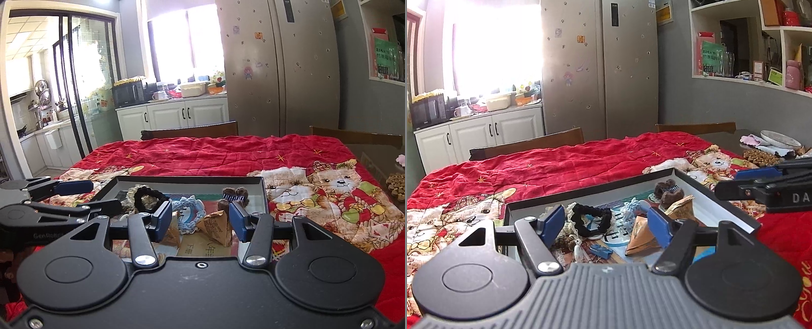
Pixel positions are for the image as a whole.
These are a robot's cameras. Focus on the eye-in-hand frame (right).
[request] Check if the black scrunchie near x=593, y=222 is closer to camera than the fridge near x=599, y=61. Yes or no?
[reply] Yes
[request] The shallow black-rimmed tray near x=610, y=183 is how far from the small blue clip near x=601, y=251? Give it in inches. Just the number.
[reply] 5.3
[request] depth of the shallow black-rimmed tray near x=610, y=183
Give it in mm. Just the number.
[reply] 344
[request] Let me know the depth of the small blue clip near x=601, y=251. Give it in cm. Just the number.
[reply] 23.4
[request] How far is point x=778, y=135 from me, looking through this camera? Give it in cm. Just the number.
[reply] 66.9
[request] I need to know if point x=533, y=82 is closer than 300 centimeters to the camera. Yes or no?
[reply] Yes
